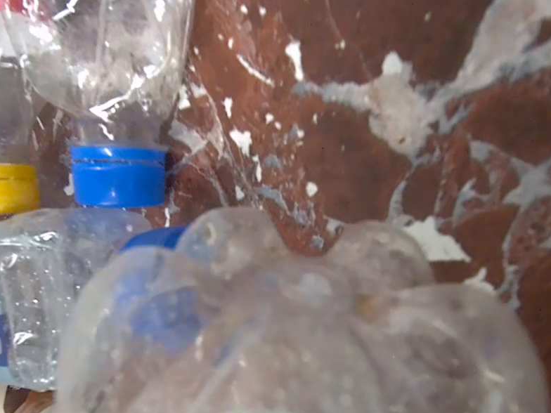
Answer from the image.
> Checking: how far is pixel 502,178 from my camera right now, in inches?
4.5 inches from the camera.
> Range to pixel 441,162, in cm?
It's 12.1 centimetres away.
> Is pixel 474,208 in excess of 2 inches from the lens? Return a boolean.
true
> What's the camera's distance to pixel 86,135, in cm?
Somewhere near 15.3 centimetres.
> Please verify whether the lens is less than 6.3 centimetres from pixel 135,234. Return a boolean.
false
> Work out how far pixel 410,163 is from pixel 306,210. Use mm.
They're about 33 millimetres apart.
